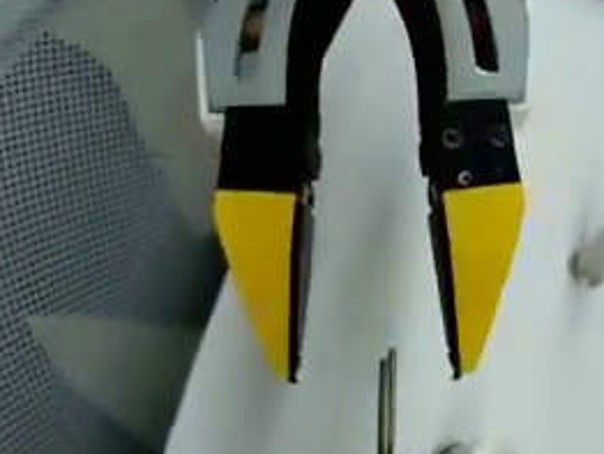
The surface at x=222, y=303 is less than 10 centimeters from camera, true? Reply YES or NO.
NO
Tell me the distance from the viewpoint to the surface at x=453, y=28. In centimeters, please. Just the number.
11.4
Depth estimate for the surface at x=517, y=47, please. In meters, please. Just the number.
0.111
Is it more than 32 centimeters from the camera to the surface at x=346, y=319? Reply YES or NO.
NO
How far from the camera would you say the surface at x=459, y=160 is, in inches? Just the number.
4.4
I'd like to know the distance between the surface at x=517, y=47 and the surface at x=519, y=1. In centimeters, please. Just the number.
1.5
